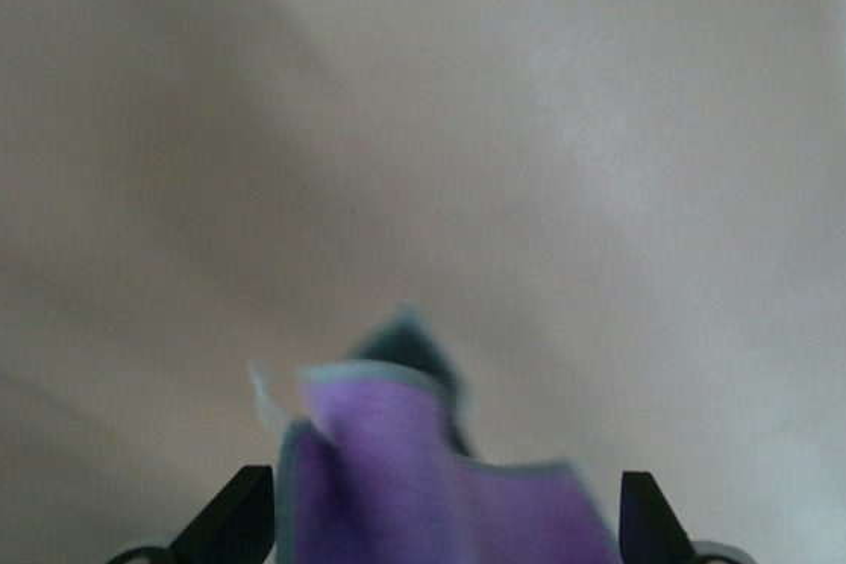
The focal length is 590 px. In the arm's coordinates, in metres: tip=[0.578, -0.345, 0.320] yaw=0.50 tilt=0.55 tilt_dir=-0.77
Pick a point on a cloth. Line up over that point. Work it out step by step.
Cloth: pixel (408, 538)
Going straight down, the gripper lands at: (448, 503)
Offset right in the picture ≈ -0.011 m
Offset up in the picture ≈ 0.011 m (measured in the arm's xy plane; from this camera angle, the point appears below the landing spot)
Picture right, in the arm's axes = (cos(yaw), sin(yaw)) = (cos(0.50), sin(0.50)) = (0.878, 0.479)
Picture up, in the arm's axes = (-sin(yaw), cos(yaw)) = (-0.479, 0.878)
Move = offset right × picture right + offset up × picture up = -0.011 × (0.878, 0.479) + 0.011 × (-0.479, 0.878) = (-0.015, 0.004) m
New position = tip + move = (0.578, -0.345) + (-0.015, 0.004) = (0.563, -0.341) m
Distance to move = √((-0.015)² + 0.004²) = 0.016 m
Lined up before moving (within 0.02 m)? 0.016 < 0.02, so yes
